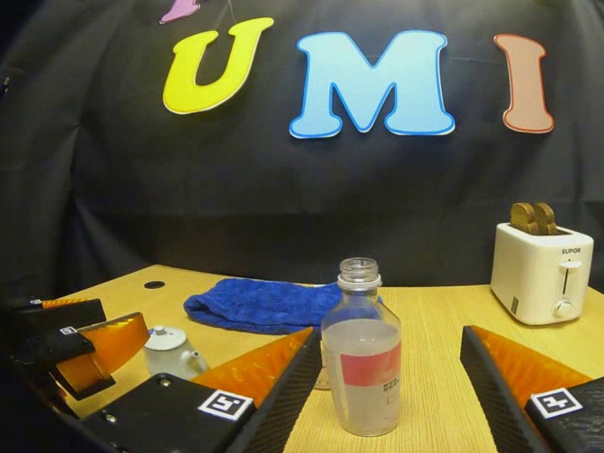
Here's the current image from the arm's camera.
The teapot at x=169, y=351 is at a depth of 0.27 meters.
The depth at the white toaster at x=541, y=274 is 0.28 meters.
Measured from the camera, the point at x=292, y=304 is 0.46 meters away.
From the bottle at x=361, y=361 to the white toaster at x=541, y=274 it is 0.29 meters.
In the real scene, the teapot at x=169, y=351 and the point at x=223, y=89 are separated by 0.67 meters, point to point.
The straight-line distance between the point at x=223, y=231 and the point at x=488, y=284 is 0.63 meters.
Measured from the camera, the bottle at x=361, y=361 is 0.16 meters away.
